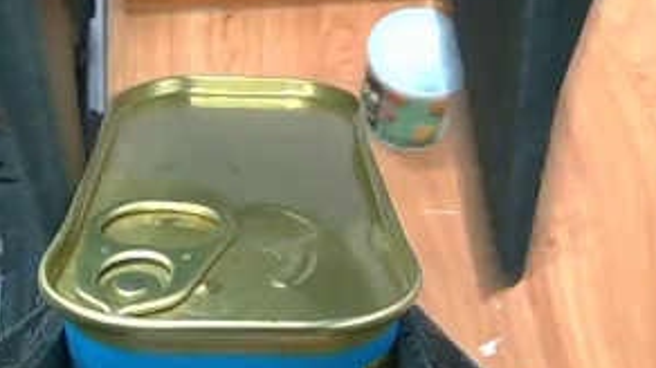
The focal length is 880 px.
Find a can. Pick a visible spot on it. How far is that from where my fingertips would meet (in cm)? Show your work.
Where the fingertips would meet: at (236, 325), depth: about 14.9 cm
Can: at (232, 272), depth: about 12.7 cm
Ahead = object depth - fingertip depth = 12.7 - 14.9 = -2.2 cm
Right of the fingertips: about 0.0 cm
Down from the fingertips: about -1.0 cm
Straight-line distance = sqrt(ahead^2 + right^2 + down^2) = sqrt((-2.2)^2 + 0.0^2 + (-1.0)^2) = 2.4 cm
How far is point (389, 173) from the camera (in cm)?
57.4
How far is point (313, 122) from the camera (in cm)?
17.4
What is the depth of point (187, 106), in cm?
17.8
